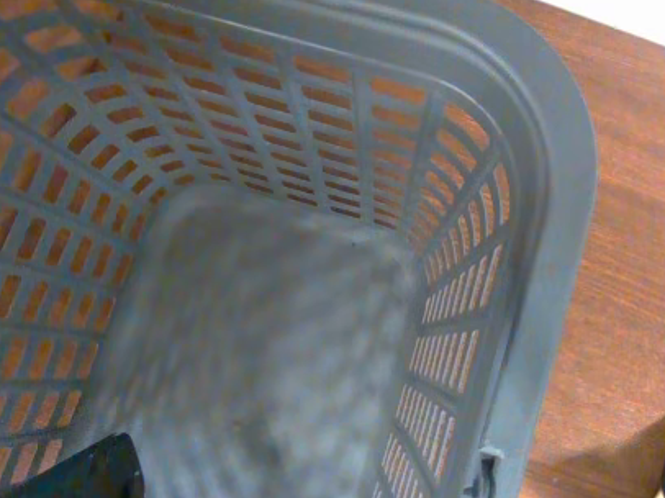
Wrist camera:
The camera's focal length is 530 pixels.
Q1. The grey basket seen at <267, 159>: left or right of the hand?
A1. For the grey basket seen at <267, 159>, it's left.

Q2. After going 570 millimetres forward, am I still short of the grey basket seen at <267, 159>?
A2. nope

